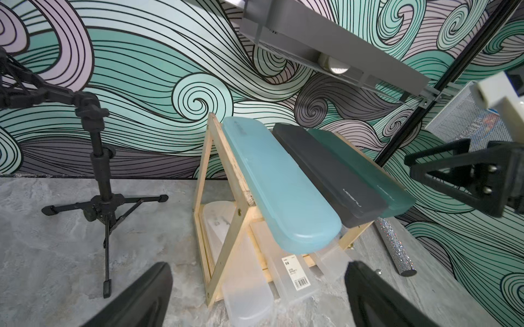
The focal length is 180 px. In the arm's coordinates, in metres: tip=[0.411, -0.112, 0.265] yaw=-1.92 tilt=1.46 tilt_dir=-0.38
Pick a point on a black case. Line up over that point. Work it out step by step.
Black case: pixel (355, 201)
Spot straight below the gripper: below the image
Offset right in the image ≈ 0.138 m
Offset up in the image ≈ 0.118 m
Image right, in the arm's axes = (cos(yaw), sin(yaw)) = (cos(-1.92), sin(-1.92)) = (-0.342, -0.940)
Image up, in the arm's axes = (-sin(yaw), cos(yaw)) = (0.940, -0.342)
Move = offset right × image right + offset up × image up = 0.138 × (-0.342, -0.940) + 0.118 × (0.940, -0.342) = (0.064, -0.170) m
New position = tip + move = (0.411, -0.112) + (0.064, -0.170) = (0.475, -0.282) m
Distance to move = √(0.064² + (-0.170)²) = 0.182 m
Already lined up (within 0.02 m)? 0.182 ≥ 0.02, so no
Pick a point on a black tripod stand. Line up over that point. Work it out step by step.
Black tripod stand: pixel (80, 99)
Spot straight below the gripper: below the image
Offset right in the image ≈ -0.195 m
Offset up in the image ≈ 0.150 m
Image right, in the arm's axes = (cos(yaw), sin(yaw)) = (cos(-1.92), sin(-1.92)) = (-0.342, -0.940)
Image up, in the arm's axes = (-sin(yaw), cos(yaw)) = (0.940, -0.342)
Move = offset right × image right + offset up × image up = -0.195 × (-0.342, -0.940) + 0.150 × (0.940, -0.342) = (0.208, 0.132) m
New position = tip + move = (0.411, -0.112) + (0.208, 0.132) = (0.619, 0.020) m
Distance to move = √(0.208² + 0.132²) = 0.246 m
Already lined up (within 0.02 m)? 0.246 ≥ 0.02, so no
